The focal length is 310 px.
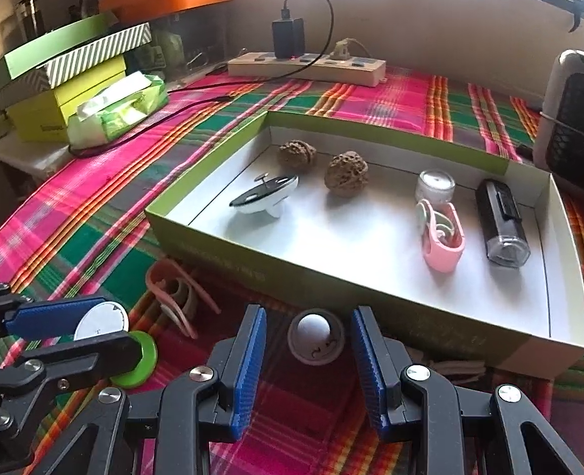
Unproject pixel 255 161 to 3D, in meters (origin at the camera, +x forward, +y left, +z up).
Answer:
(0.254, 0.031, 0.063)

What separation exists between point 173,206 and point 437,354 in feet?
0.553

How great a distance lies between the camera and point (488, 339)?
4.14 inches

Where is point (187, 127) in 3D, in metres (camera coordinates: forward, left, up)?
(0.327, 0.120, 0.125)

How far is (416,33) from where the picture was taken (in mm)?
430

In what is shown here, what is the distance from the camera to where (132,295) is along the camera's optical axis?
0.171m

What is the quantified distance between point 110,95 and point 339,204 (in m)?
0.332

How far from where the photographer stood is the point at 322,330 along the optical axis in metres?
0.116

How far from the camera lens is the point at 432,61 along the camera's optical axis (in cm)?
44.8

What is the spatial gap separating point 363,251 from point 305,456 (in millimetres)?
116

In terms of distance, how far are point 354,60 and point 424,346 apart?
420 mm

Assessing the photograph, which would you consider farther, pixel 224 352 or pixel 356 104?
pixel 356 104

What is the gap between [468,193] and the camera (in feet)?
0.680

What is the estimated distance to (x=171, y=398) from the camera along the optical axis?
0.067 meters

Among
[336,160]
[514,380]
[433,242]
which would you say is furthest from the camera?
[336,160]

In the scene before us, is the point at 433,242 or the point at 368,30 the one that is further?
the point at 368,30

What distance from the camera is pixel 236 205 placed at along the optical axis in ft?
0.618

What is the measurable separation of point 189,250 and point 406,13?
0.534 m

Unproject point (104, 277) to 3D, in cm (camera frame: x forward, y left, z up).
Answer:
(18.2, 12.7, -2.7)

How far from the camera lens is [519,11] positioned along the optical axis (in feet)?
1.007

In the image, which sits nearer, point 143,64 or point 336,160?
point 336,160

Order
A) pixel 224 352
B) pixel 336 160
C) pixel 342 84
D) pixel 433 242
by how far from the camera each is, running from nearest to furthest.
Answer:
pixel 224 352 → pixel 433 242 → pixel 336 160 → pixel 342 84

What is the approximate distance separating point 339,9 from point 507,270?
21.24 inches
